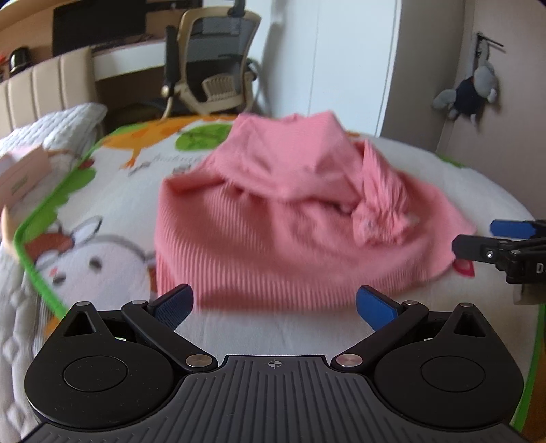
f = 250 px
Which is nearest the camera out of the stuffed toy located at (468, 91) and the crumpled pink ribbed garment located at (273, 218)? The crumpled pink ribbed garment
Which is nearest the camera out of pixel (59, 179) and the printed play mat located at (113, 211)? The printed play mat located at (113, 211)
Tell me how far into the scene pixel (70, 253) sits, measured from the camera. 21.9 centimeters
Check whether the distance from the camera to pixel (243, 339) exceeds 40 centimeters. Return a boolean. False
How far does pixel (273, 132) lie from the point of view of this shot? 32.7 centimeters
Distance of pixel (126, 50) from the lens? 102.2 centimeters
